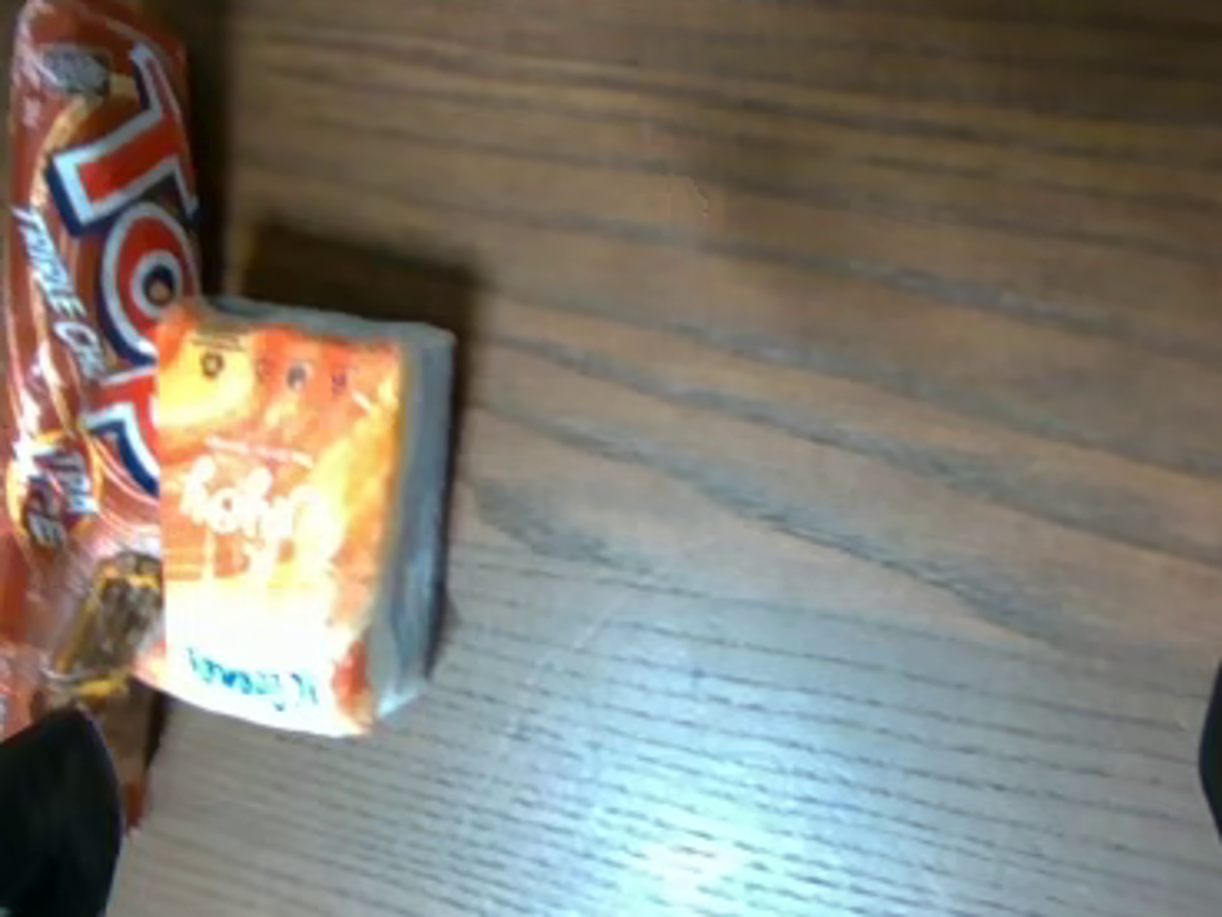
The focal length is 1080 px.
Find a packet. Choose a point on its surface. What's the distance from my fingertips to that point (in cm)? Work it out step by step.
Where the fingertips would meet: at (625, 779), depth ≈ 9.5 cm
Packet: at (300, 390), depth ≈ 18.5 cm
Forward = object depth − fingertip depth = 18.5 − 9.5 = 9.0 cm
Right of the fingertips ≈ -5.6 cm
Down from the fingertips ≈ -3.4 cm
Distance = √(forward² + right² + down²) = √(9.0² + (-5.6)² + (-3.4)²) = 11.1 cm
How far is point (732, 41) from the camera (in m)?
0.19
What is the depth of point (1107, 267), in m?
0.18
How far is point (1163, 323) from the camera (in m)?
0.18
